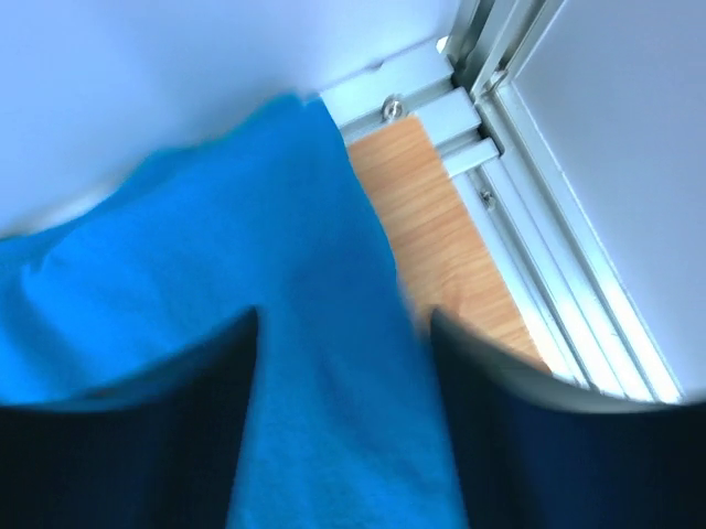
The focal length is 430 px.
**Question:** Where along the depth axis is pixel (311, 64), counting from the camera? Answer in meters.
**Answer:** It's 0.184 meters away.

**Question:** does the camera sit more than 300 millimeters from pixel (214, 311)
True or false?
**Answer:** False

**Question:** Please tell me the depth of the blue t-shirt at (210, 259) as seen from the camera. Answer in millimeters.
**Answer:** That's 181 millimeters.

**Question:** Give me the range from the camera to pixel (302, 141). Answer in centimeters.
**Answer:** 18.5 centimeters.

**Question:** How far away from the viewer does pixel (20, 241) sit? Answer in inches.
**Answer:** Somewhere near 7.6 inches.

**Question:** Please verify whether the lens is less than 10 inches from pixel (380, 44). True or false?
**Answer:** True

